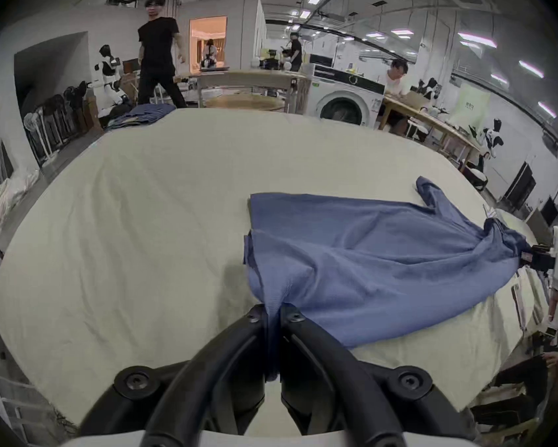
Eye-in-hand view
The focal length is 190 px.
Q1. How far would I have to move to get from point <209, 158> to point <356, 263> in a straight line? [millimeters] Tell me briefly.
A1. Around 401 mm, point to point.

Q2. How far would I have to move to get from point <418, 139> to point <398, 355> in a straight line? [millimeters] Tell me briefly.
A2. Around 4740 mm, point to point.

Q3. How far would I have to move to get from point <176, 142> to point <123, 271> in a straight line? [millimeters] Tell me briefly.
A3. Around 420 mm, point to point.

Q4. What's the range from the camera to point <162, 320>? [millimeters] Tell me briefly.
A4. Approximately 179 mm.

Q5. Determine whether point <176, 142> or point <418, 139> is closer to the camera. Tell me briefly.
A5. Point <176, 142>.

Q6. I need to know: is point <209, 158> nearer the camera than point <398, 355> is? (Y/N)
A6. N

